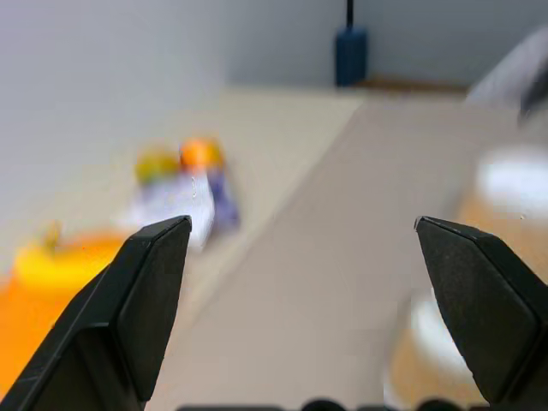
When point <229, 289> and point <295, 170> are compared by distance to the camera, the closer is point <229, 289>.
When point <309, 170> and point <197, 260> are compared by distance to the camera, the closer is point <197, 260>.
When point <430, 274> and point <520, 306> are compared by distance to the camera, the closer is point <520, 306>.
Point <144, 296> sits 0.069m from the camera.
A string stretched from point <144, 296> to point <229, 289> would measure 0.294m.
